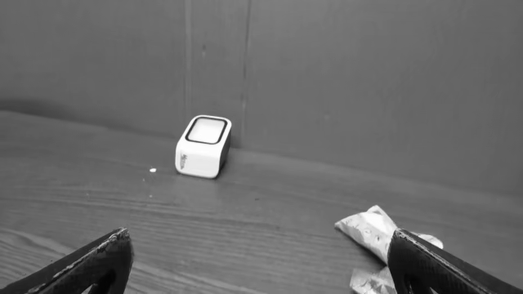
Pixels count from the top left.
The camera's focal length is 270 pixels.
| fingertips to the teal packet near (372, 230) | 32.0 cm |
